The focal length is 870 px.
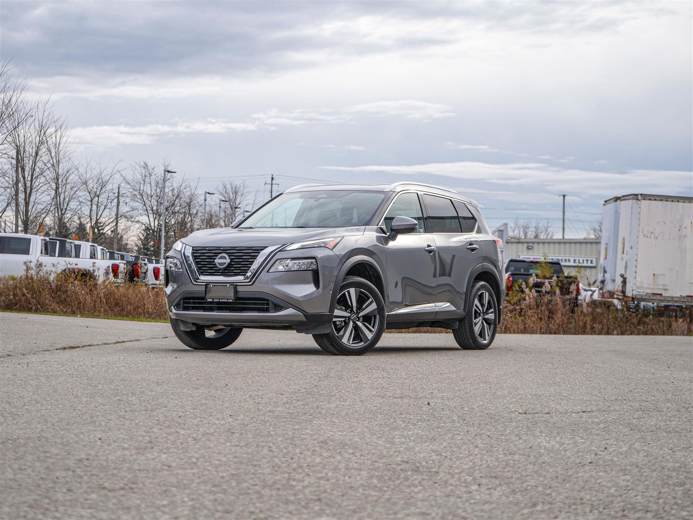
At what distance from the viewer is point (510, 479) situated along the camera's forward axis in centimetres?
367

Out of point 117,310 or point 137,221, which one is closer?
point 117,310

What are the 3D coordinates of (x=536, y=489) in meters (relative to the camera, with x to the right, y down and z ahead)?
(0.77, 0.93, 3.53)

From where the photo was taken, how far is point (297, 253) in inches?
332

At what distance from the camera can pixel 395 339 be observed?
12914 mm

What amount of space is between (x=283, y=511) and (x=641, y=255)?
20.6 m

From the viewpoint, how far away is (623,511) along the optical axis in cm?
322

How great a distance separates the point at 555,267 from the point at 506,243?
16.7 m

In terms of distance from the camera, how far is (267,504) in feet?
10.4

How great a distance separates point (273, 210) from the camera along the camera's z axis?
1011cm

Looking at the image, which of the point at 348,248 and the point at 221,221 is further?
the point at 221,221

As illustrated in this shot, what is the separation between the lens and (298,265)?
27.7 feet

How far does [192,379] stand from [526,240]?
4031 centimetres

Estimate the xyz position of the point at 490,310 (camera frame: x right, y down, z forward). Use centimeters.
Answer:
(186, 65, 1125)

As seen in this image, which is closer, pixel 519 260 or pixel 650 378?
pixel 650 378

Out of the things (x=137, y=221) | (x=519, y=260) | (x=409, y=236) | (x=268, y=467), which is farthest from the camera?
(x=137, y=221)

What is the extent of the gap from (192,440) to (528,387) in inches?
130

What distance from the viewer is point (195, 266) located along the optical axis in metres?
8.79

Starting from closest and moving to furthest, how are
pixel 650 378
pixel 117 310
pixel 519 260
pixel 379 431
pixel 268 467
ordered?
pixel 268 467
pixel 379 431
pixel 650 378
pixel 117 310
pixel 519 260

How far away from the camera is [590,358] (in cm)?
990

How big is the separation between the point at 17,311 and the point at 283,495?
16.1 metres

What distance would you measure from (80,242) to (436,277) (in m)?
24.3

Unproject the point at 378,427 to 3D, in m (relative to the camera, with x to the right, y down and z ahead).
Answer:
(0.17, 0.92, 4.80)
